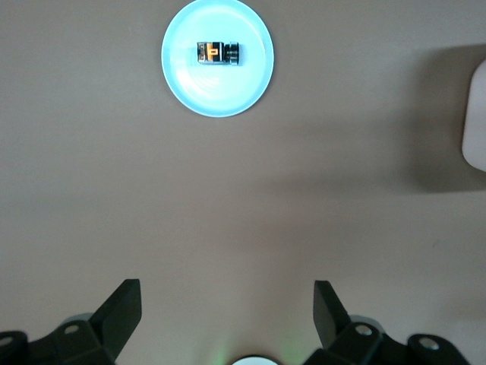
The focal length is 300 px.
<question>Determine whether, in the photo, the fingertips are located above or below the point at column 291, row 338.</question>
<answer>Above</answer>
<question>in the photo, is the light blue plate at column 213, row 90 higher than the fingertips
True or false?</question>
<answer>True</answer>
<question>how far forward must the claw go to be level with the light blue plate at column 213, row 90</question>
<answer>36.4cm</answer>
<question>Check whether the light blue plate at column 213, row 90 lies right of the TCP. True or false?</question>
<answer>False</answer>
